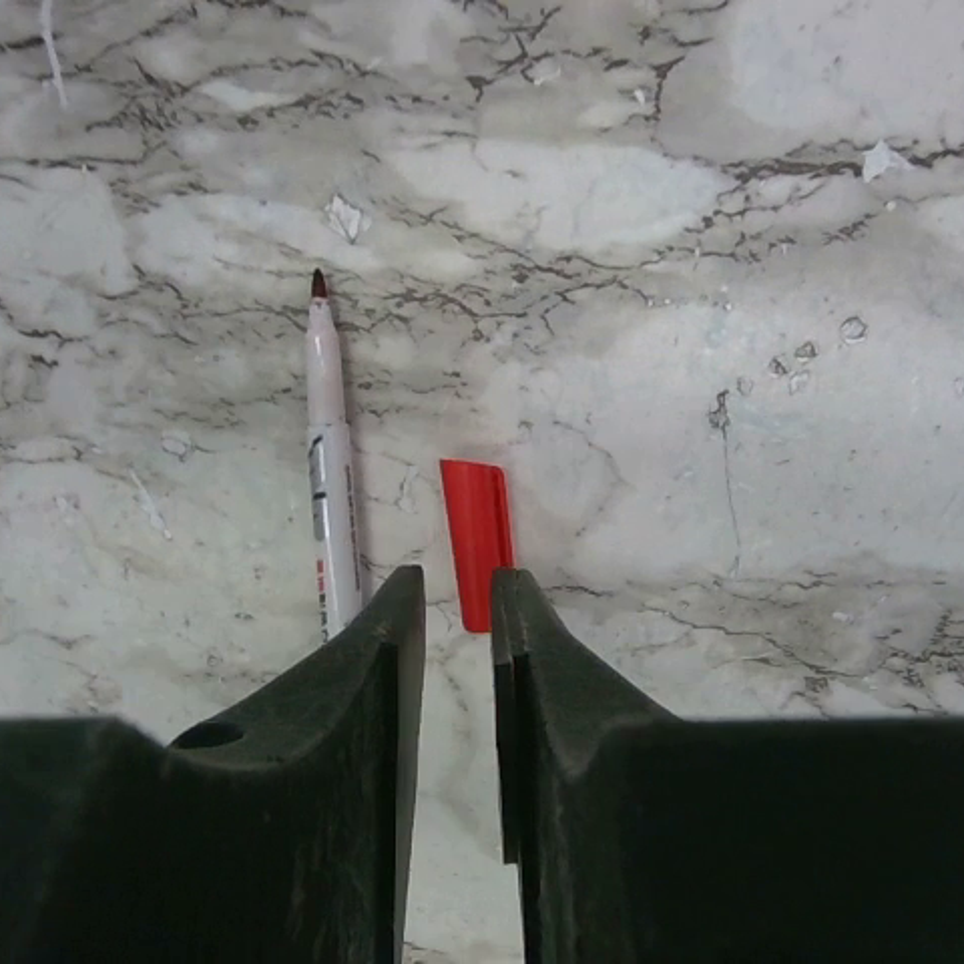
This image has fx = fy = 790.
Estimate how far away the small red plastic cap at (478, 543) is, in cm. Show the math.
True size ≈ 1.4 cm
Endpoints: (453, 547), (511, 539)
Apparent size = √((511 - 453)² + (547 - 539)²) = 59 px
Depth = focal length · true size / apparent size = 790 · 1.4 / 59 = 18.7 cm
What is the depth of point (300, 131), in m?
0.183
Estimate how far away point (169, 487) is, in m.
0.197
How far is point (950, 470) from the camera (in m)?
0.186
